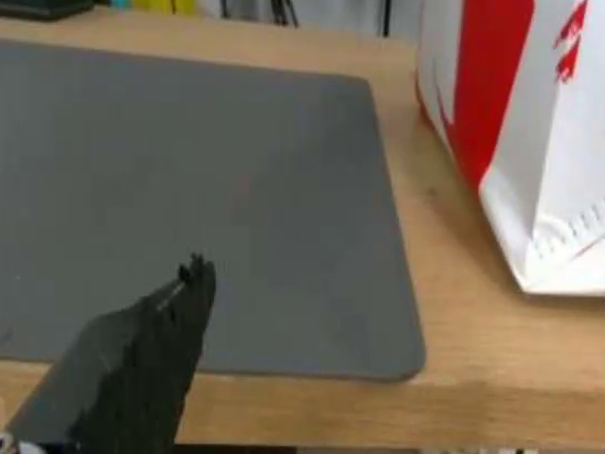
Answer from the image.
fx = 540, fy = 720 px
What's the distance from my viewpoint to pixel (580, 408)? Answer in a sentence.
It's roughly 16 cm from the lens.
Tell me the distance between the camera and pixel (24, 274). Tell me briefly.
About 22 cm from the camera.
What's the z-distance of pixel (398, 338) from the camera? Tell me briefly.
18 cm, roughly.
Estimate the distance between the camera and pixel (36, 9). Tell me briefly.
56 cm or so.
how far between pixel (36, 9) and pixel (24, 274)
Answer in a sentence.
I get 40 cm.
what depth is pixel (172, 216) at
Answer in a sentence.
Its depth is about 26 cm.
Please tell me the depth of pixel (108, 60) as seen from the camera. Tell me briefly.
Somewhere near 47 cm.
